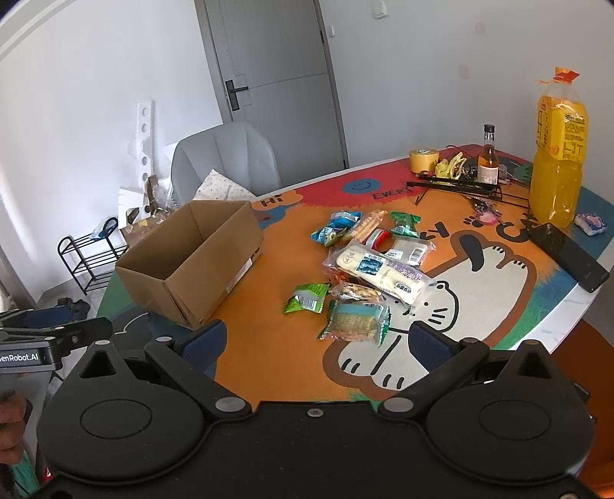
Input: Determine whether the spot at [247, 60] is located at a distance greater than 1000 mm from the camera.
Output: Yep.
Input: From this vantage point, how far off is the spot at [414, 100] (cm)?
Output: Around 117.9 cm.
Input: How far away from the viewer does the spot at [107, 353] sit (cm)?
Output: Around 6.7 cm.
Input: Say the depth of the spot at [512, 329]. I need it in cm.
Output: Around 27.8 cm.
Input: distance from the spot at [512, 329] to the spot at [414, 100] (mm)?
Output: Around 1243 mm.
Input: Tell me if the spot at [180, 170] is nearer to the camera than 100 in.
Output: Yep.
